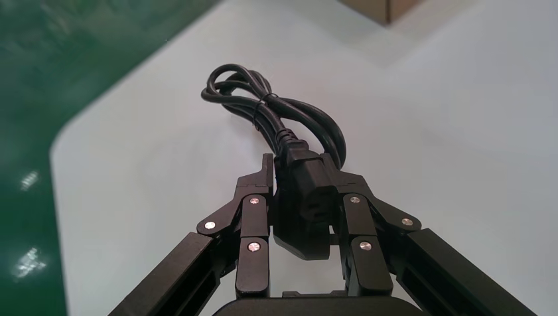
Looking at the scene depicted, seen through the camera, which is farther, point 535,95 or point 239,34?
point 239,34

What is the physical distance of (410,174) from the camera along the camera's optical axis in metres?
0.222

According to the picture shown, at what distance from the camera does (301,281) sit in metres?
0.207

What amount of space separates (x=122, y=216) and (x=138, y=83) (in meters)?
0.199

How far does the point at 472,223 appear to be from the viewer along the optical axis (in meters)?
0.192

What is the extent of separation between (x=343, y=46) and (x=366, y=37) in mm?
25

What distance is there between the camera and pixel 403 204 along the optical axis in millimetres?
213

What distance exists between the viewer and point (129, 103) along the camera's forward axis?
39.0 cm

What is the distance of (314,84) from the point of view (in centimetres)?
29.6

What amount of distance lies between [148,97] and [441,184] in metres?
0.352

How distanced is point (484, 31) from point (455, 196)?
0.168m

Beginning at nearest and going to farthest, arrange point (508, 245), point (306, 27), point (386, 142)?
point (508, 245)
point (386, 142)
point (306, 27)

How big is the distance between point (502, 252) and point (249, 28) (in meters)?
0.355

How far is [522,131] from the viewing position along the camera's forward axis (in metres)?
0.211

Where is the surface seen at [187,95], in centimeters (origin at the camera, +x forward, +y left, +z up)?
(35.4, 11.2, 7.6)

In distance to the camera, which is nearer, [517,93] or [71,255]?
[517,93]

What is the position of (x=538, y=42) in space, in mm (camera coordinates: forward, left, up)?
(241, -218, 97)

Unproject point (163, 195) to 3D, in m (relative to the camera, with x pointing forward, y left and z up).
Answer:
(0.292, 0.117, -0.038)

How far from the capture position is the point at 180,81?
1.229 feet

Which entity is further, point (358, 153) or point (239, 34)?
point (239, 34)

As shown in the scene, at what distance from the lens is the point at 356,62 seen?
0.293 meters

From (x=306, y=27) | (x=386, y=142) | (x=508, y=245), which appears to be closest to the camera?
(x=508, y=245)

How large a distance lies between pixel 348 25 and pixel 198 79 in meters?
0.190
